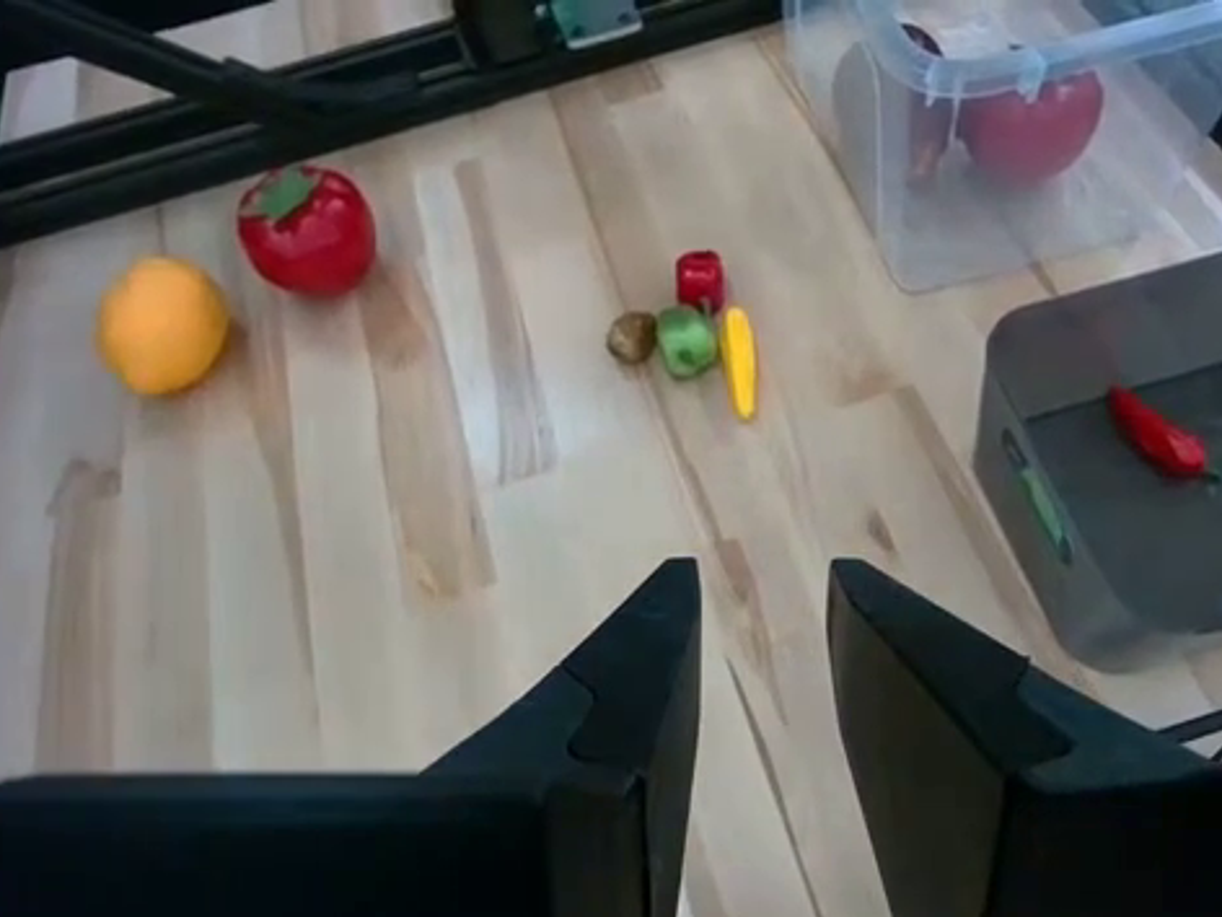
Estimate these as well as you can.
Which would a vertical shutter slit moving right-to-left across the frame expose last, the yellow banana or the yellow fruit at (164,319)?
the yellow fruit
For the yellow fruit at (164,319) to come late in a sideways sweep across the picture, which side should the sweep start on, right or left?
right
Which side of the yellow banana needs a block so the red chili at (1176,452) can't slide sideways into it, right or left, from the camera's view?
right
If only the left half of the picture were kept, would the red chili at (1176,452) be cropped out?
yes
